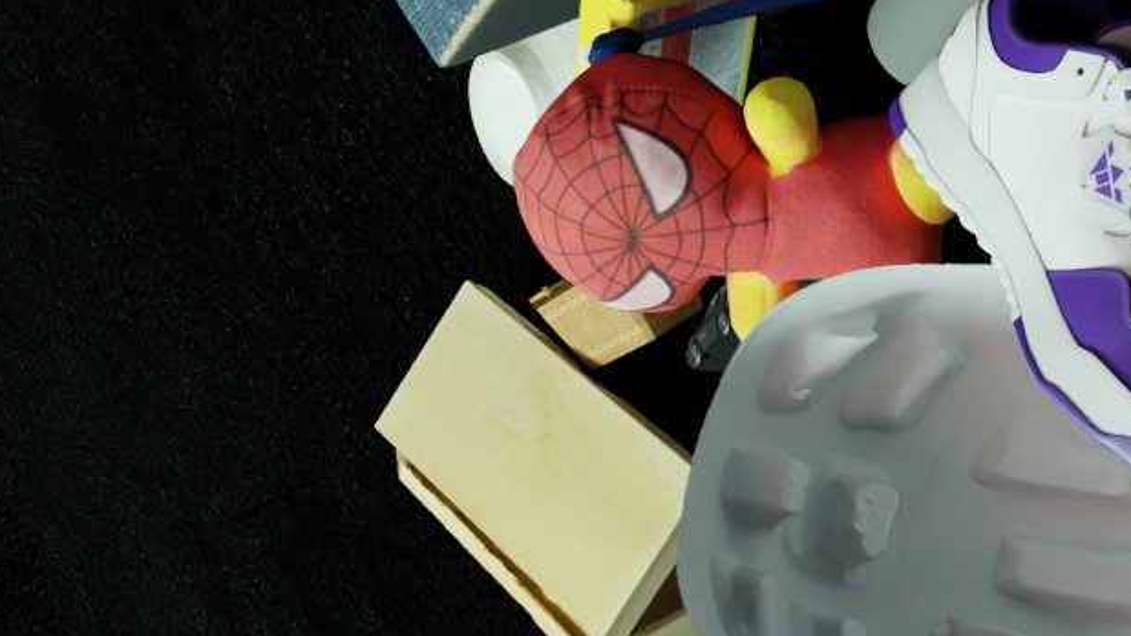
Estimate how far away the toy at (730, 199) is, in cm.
80.8
